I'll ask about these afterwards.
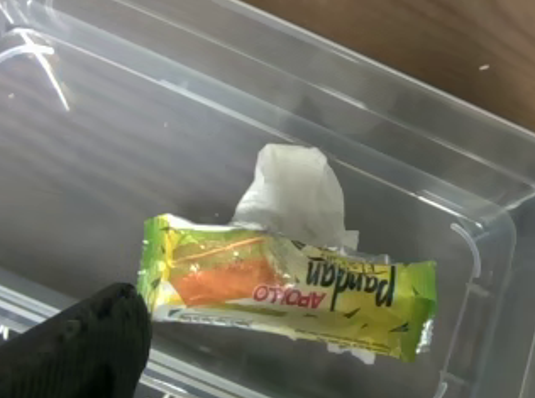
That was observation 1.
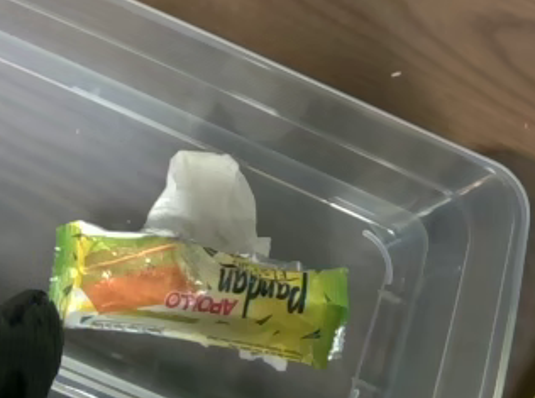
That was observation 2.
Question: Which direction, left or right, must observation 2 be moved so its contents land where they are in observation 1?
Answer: right

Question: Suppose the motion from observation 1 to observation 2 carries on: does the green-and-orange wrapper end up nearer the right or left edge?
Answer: left

